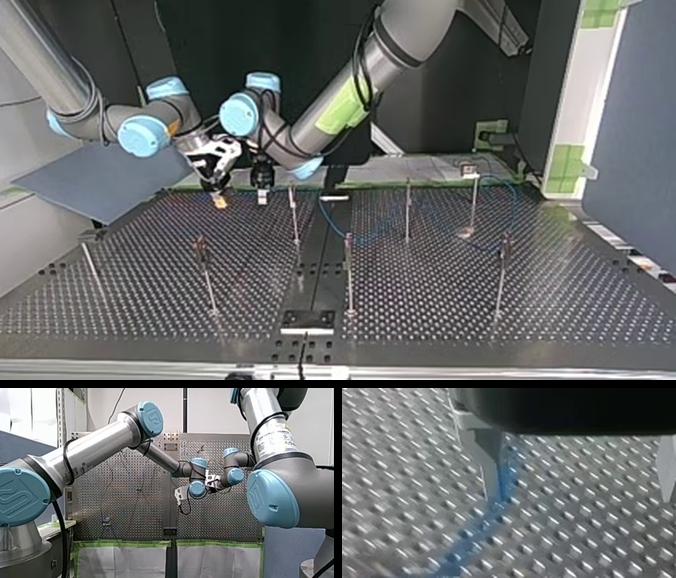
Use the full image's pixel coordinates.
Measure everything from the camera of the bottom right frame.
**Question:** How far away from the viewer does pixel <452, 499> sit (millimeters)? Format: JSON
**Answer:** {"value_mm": 315}

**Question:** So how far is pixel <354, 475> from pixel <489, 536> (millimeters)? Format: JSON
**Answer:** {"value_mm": 106}

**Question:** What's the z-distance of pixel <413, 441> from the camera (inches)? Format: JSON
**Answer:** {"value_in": 14.1}

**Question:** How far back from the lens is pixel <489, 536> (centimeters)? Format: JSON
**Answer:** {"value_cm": 29.4}

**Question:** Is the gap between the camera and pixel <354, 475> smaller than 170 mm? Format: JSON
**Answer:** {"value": false}

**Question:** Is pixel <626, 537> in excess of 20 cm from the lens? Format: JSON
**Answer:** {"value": true}

